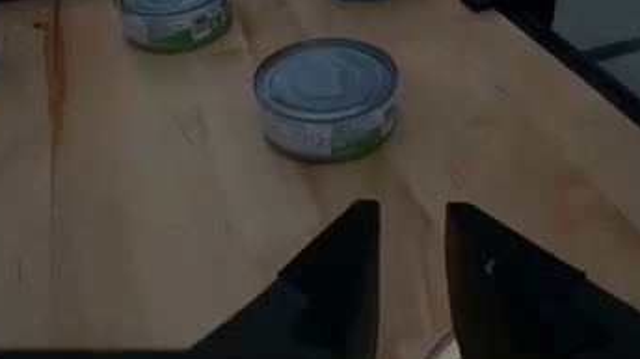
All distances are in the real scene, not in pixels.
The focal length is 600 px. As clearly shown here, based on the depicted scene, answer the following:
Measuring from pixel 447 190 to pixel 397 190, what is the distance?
0.03 metres

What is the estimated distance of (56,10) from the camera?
51.9 cm

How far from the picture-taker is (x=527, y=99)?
377mm

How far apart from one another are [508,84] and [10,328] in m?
0.31

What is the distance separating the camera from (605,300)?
0.07m

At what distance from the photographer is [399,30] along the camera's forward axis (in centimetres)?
45.4

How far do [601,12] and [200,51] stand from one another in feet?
6.25

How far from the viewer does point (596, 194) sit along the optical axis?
0.31 meters

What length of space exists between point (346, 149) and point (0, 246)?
0.612 feet

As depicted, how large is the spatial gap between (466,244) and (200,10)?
392 millimetres

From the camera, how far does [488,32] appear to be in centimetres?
44.1

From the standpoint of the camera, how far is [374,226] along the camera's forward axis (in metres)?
0.09

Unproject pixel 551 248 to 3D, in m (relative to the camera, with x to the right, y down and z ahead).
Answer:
(0.113, 0.033, 0.290)

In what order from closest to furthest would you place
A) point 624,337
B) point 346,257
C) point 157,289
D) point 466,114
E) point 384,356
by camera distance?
point 624,337
point 346,257
point 384,356
point 157,289
point 466,114

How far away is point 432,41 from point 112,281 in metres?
0.27

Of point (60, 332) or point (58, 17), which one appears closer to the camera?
point (60, 332)

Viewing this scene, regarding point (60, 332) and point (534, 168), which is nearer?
point (60, 332)

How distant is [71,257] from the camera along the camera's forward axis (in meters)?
0.32

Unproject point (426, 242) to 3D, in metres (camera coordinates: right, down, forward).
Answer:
(0.054, 0.031, 0.300)

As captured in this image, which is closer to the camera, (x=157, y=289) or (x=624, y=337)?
(x=624, y=337)

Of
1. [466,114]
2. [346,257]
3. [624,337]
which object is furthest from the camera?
[466,114]

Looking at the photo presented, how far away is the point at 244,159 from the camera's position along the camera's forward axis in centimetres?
35.8

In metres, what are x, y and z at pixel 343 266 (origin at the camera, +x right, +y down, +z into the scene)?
(0.003, 0.011, 0.078)
